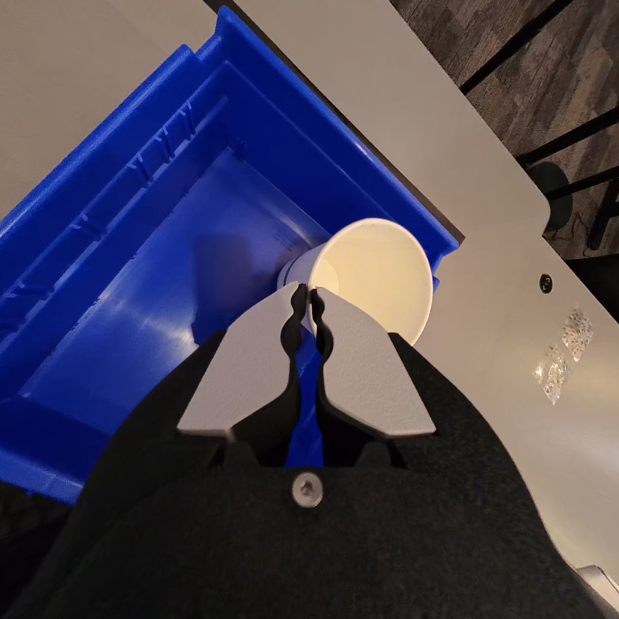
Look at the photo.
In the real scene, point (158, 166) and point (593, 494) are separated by 0.82 meters, point to point.
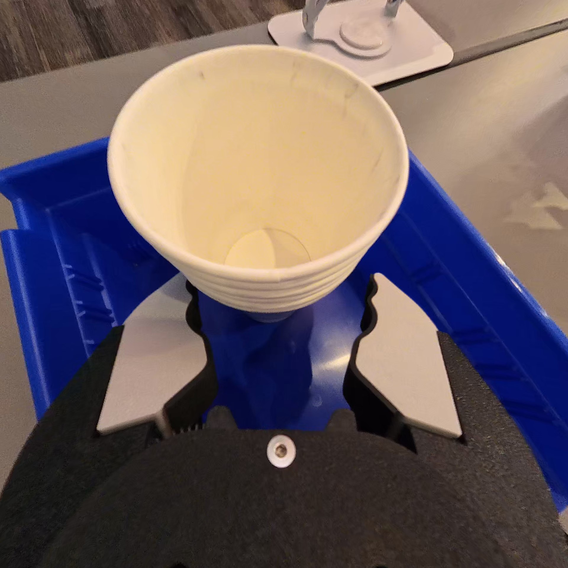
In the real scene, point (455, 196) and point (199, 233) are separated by 0.28 meters, point to point.
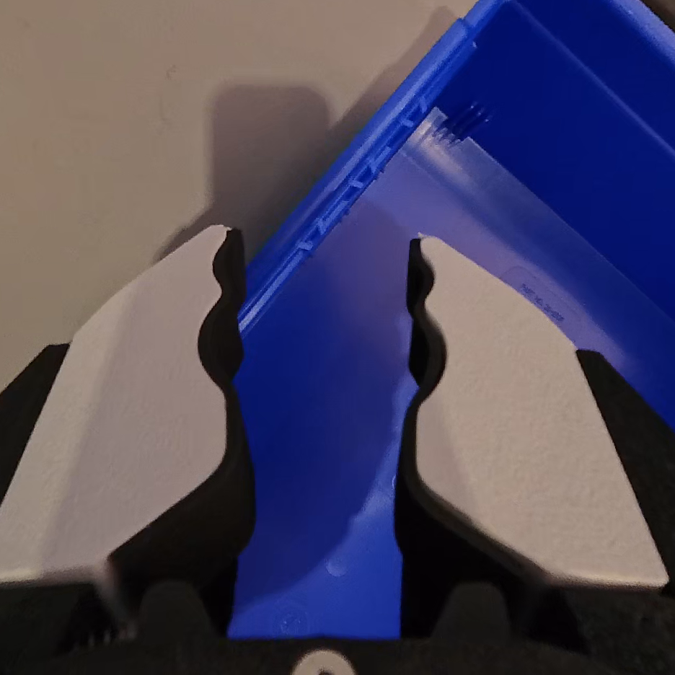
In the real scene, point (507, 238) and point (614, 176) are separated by 0.05 meters, point to point.
